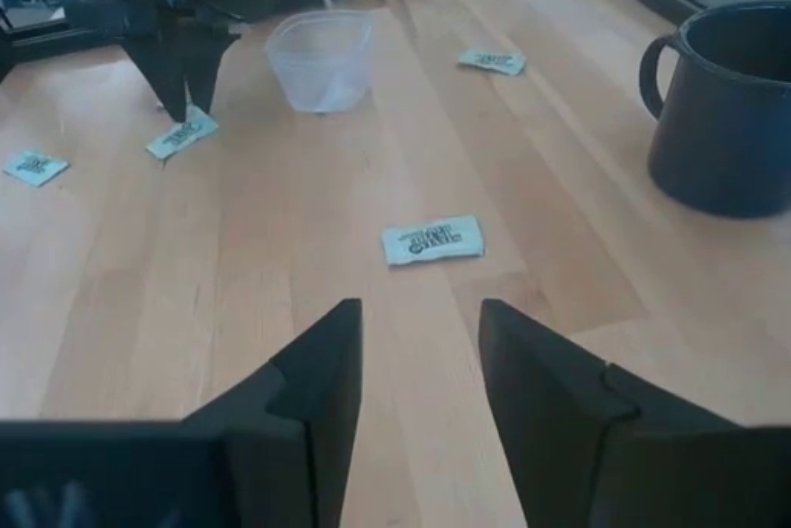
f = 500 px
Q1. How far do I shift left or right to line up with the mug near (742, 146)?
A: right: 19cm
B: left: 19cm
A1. A: right: 19cm

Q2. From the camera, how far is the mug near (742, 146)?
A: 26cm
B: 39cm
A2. A: 26cm

